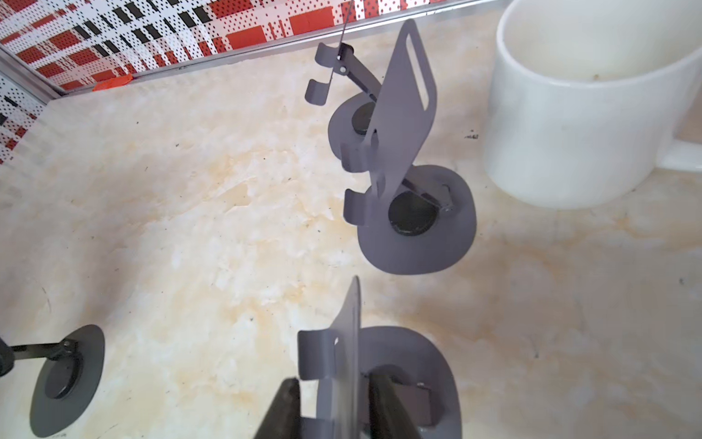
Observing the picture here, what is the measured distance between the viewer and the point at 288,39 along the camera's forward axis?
0.44m

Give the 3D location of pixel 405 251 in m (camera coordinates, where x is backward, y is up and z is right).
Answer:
(-0.216, -0.021, 0.037)

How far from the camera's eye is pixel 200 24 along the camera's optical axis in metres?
0.47

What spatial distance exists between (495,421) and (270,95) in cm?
34.7

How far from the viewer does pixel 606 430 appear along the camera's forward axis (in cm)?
14.6

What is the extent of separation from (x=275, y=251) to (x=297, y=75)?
8.14 inches

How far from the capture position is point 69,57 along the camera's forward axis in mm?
567

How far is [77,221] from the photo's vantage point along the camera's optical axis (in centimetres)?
37.0

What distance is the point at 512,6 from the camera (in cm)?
16.1

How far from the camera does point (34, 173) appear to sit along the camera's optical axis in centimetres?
47.4

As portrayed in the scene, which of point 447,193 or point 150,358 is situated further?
point 150,358

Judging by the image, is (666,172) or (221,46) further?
(221,46)

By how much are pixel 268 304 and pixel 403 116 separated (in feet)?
0.54

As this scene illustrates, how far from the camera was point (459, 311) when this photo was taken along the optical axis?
0.616 ft

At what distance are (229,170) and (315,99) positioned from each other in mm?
135

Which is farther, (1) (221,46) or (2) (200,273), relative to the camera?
(1) (221,46)

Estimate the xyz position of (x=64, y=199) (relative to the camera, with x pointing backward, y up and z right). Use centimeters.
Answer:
(-40.6, 2.6, -39.9)

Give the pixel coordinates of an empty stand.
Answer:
[346,337]
